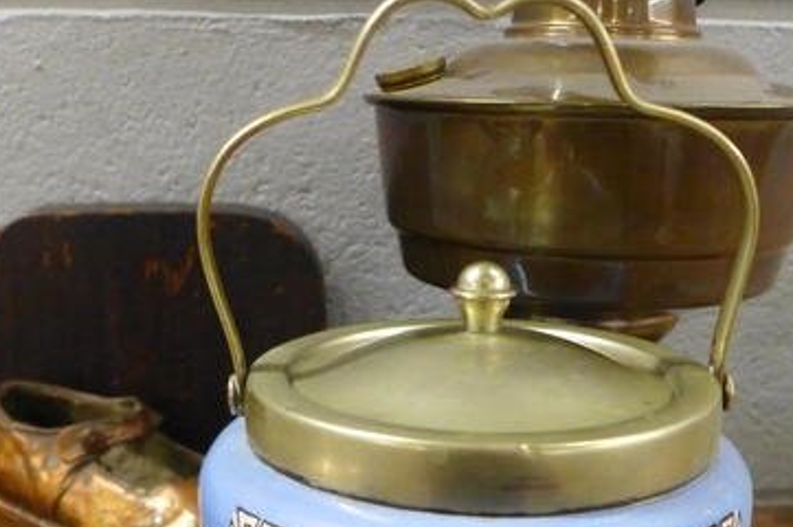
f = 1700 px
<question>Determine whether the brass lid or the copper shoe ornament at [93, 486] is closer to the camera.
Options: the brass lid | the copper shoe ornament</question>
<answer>the brass lid</answer>
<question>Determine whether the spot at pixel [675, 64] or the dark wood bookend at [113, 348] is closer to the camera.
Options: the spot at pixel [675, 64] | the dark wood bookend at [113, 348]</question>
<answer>the spot at pixel [675, 64]</answer>
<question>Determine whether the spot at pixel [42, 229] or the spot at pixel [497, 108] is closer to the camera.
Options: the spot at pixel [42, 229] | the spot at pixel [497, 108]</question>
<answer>the spot at pixel [497, 108]</answer>
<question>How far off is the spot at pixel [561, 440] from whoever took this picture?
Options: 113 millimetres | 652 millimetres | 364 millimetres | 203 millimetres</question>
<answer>364 millimetres</answer>
